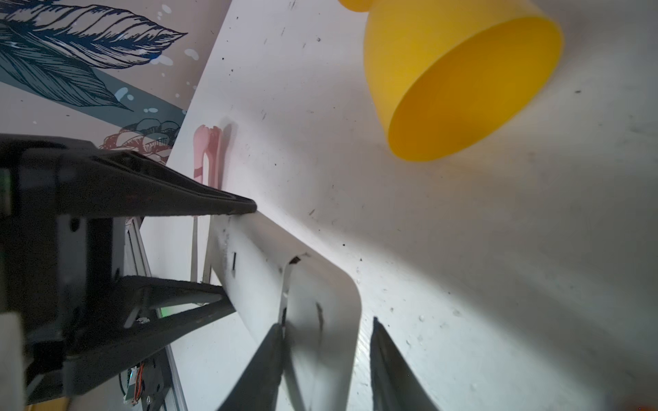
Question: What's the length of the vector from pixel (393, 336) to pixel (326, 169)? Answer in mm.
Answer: 139 millimetres.

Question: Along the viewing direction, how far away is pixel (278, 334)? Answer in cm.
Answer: 8.4 centimetres.

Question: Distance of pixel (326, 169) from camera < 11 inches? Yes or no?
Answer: Yes.

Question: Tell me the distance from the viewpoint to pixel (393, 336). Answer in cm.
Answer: 15.8 centimetres.

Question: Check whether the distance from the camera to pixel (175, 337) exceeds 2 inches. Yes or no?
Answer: Yes.

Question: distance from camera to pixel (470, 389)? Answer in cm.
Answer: 12.8 centimetres.

